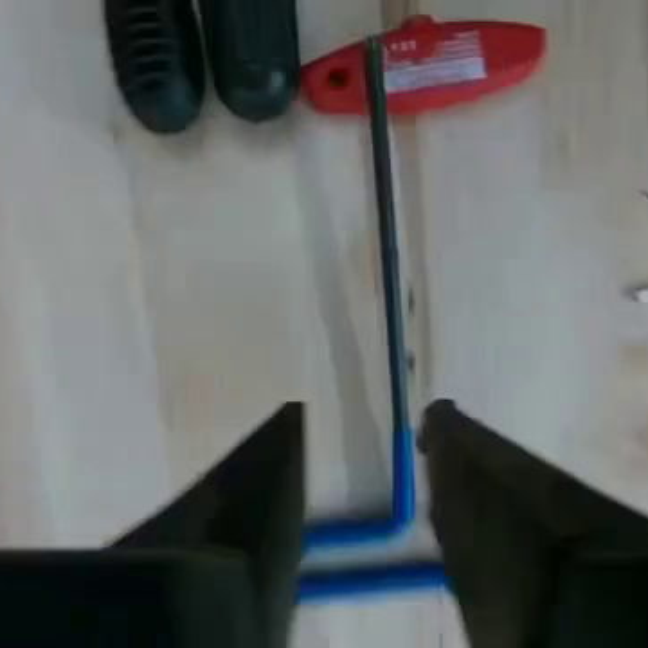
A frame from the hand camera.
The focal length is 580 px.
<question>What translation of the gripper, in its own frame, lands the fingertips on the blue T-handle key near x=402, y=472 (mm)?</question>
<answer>Right by 21 millimeters, then down by 62 millimeters, then forward by 74 millimeters</answer>
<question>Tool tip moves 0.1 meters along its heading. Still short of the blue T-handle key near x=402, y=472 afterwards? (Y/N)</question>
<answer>N</answer>
